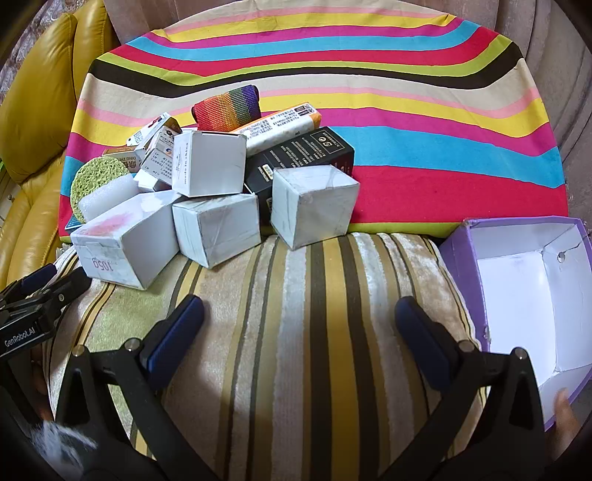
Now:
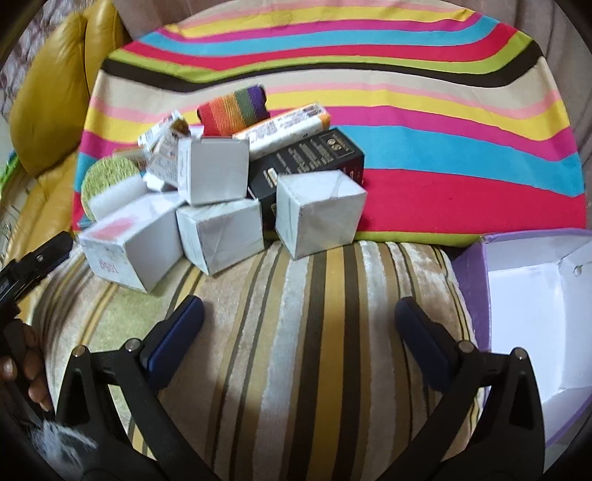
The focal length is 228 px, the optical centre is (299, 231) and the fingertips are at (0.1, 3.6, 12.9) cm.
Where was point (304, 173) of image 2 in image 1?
[298, 167]
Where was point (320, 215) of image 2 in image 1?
[317, 205]
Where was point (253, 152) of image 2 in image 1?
[248, 149]
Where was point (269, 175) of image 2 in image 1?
[265, 171]
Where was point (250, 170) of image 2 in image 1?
[246, 165]
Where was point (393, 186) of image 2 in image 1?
[381, 181]
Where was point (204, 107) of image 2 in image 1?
[199, 105]
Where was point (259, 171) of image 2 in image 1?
[254, 167]
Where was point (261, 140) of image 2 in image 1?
[255, 137]
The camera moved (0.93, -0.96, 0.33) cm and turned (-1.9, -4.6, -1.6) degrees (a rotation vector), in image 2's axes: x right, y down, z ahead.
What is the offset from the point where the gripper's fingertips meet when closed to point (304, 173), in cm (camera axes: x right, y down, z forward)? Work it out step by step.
Same point in image 1: (298, 167)
Lens distortion: small
Without the rotation = (298, 167) rotated by (1.9, 4.6, 1.6) degrees = (318, 159)
Parallax in x = 318 - 304 = 14 px
Pixels from centre = 318 - 299 = 19 px
Depth = (focal length * move right - pixels from centre * move ahead) / parallax = (228 * 0.93 - 19 * 0.33) / 14 = (212.04 - 6.27) / 14 = 205.77 / 14 = 14.7 cm
Right of the camera = (x - centre x) * depth / focal length = (304 - 299) * 14.7 / 228 = 0.3 cm
Down from the camera = (y - centre y) * depth / focal length = (173 - 231) * 14.7 / 228 = -3.7 cm
Offset = (right, down, depth) - fingertips = (0.3, -3.7, 14.7) - (0.1, 3.6, 12.9) = (0.2, -7.3, 1.8) cm
Between the fingers? no
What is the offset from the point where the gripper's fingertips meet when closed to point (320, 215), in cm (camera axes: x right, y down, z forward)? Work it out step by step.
Same point in image 1: (317, 205)
Lens distortion: small
Without the rotation = (317, 205) rotated by (1.9, 4.6, 1.6) degrees = (337, 198)
Parallax in x = 337 - 320 = 17 px
Pixels from centre = 337 - 299 = 38 px
Depth = (focal length * move right - pixels from centre * move ahead) / parallax = (228 * 0.93 - 38 * 0.33) / 17 = (212.04 - 12.54) / 17 = 199.5 / 17 = 11.7 cm
Right of the camera = (x - centre x) * depth / focal length = (320 - 299) * 11.7 / 228 = 1.1 cm
Down from the camera = (y - centre y) * depth / focal length = (215 - 231) * 11.7 / 228 = -0.8 cm
Offset = (right, down, depth) - fingertips = (1.1, -0.8, 11.7) - (0.1, 3.6, 12.9) = (1.0, -4.4, -1.2) cm
Between the fingers? no
